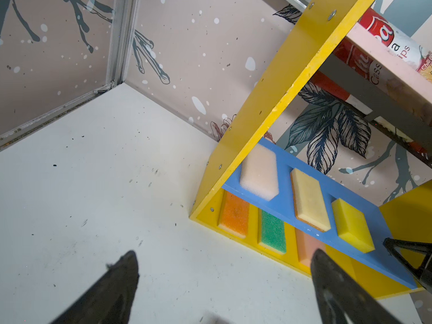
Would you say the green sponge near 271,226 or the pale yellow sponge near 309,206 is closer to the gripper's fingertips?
pale yellow sponge
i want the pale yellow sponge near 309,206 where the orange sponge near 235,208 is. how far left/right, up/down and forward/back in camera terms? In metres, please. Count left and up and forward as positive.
+0.144, -0.025, +0.080
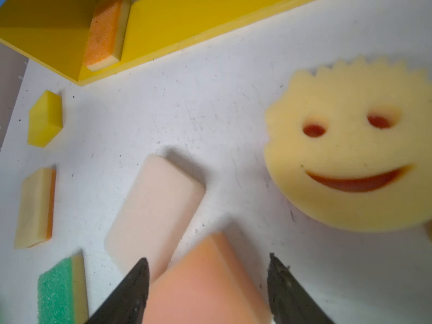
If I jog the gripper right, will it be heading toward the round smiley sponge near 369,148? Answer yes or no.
Yes.
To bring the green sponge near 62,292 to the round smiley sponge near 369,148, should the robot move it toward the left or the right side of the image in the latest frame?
right
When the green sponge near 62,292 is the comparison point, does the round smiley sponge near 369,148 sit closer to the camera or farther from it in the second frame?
closer
